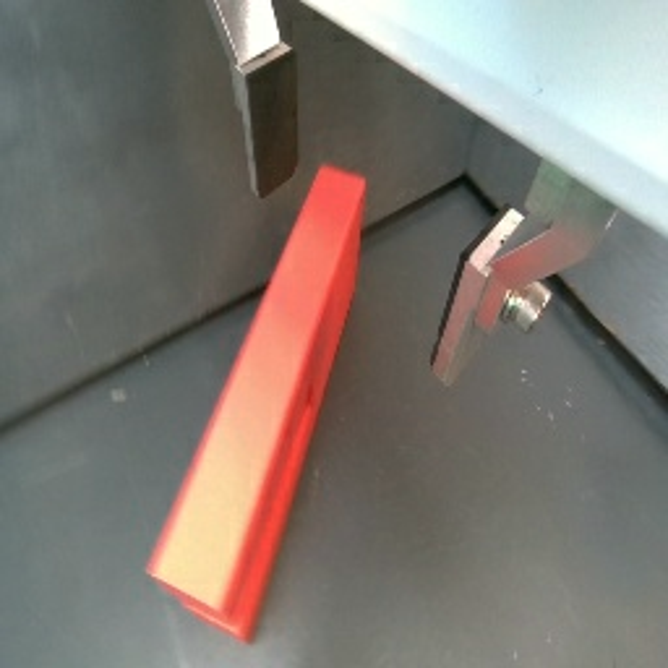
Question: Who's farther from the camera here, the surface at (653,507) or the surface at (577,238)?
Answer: surface at (653,507)

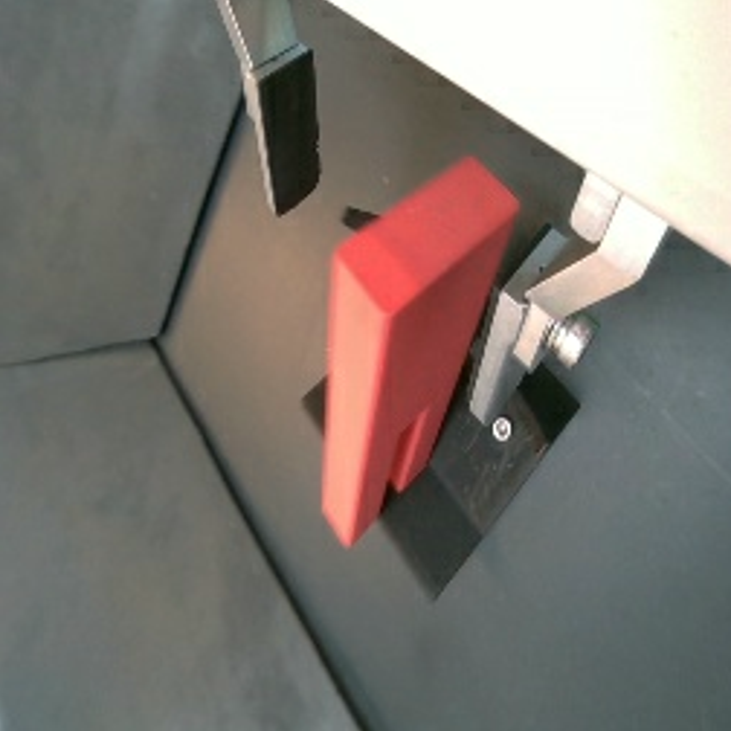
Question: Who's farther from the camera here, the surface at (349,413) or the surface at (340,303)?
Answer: surface at (349,413)

